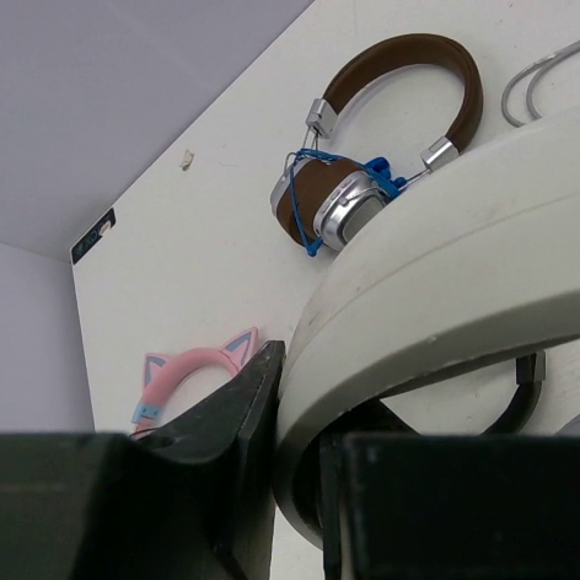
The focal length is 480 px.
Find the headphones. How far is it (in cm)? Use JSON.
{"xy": [326, 195], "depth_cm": 39.8}
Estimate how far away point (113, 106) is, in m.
0.60
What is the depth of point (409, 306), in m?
0.07
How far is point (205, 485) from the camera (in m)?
0.05
